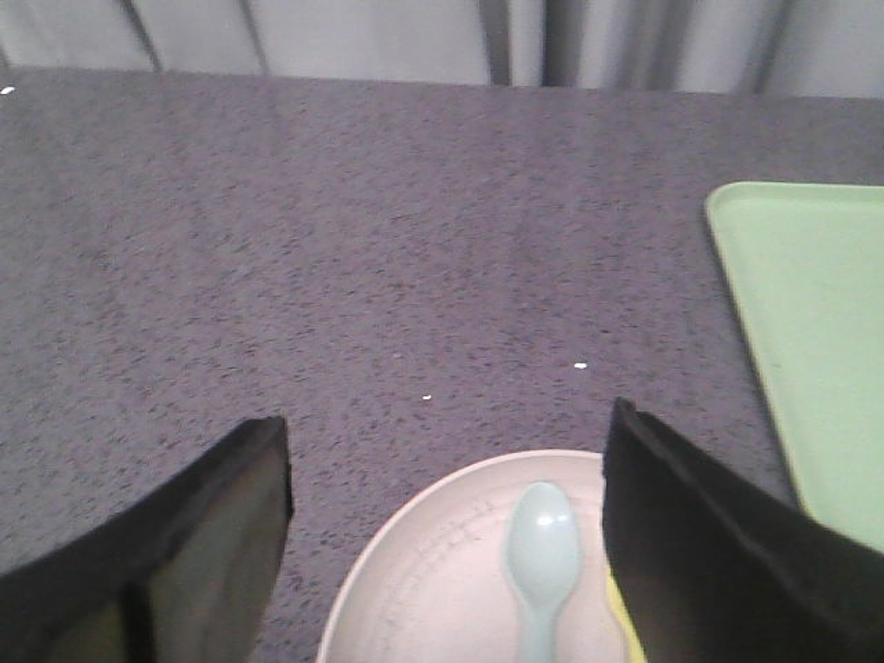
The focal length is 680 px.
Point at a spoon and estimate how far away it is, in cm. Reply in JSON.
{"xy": [543, 553], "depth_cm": 29.5}
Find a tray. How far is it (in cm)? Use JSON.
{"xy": [817, 346], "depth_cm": 37.6}
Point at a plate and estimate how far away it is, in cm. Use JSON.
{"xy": [442, 579], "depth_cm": 29.6}
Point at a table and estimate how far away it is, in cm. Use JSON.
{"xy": [346, 247], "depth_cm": 43.6}
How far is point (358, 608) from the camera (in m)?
0.273
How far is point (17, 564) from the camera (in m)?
0.298
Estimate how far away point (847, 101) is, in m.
0.548
